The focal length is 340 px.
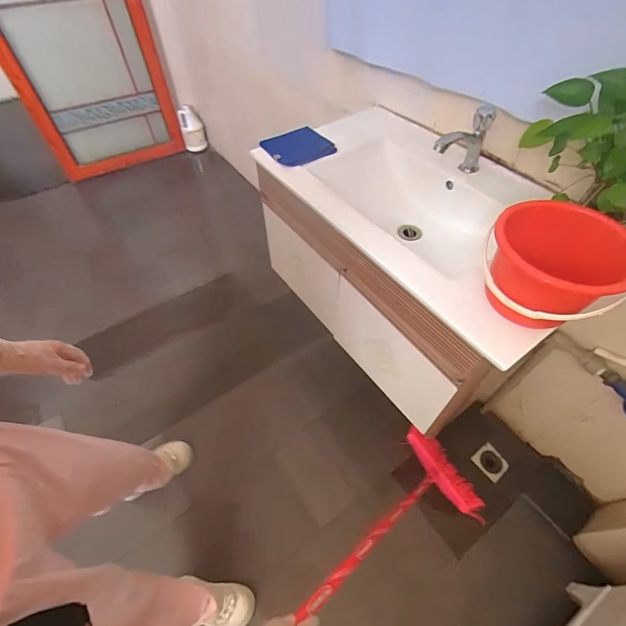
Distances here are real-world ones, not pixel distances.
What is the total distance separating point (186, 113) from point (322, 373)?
2.15 meters

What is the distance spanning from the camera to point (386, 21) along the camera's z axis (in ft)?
2.51

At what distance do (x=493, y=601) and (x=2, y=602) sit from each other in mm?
1186

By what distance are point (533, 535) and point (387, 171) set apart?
119.6 centimetres

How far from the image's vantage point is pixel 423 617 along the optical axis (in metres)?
1.00

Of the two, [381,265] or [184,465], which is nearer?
[381,265]

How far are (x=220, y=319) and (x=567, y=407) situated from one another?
1826 mm

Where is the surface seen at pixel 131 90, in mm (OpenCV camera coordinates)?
(-1148, -1409, 2166)

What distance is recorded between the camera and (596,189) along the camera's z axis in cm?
60.7

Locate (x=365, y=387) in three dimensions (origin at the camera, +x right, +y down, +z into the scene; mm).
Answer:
(220, 311, 1436)

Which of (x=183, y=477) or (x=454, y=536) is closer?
(x=454, y=536)

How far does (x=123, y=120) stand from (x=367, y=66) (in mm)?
1982

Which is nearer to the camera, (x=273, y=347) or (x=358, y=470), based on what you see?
(x=358, y=470)

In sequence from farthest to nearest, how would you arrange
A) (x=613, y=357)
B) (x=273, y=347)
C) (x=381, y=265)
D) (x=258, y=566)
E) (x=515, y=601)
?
1. (x=273, y=347)
2. (x=258, y=566)
3. (x=515, y=601)
4. (x=613, y=357)
5. (x=381, y=265)

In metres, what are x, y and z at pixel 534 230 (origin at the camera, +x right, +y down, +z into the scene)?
(0.355, -0.132, 0.548)

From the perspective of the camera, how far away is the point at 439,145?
73.9 centimetres

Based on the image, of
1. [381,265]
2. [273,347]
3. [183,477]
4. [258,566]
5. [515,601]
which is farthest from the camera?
[273,347]

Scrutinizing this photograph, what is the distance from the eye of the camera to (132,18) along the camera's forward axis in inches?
81.04

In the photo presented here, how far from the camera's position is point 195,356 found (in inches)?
91.96

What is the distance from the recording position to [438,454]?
3.844 feet

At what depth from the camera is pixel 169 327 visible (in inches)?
91.75

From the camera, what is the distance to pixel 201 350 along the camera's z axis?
232.5cm

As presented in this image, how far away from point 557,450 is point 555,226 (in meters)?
0.96
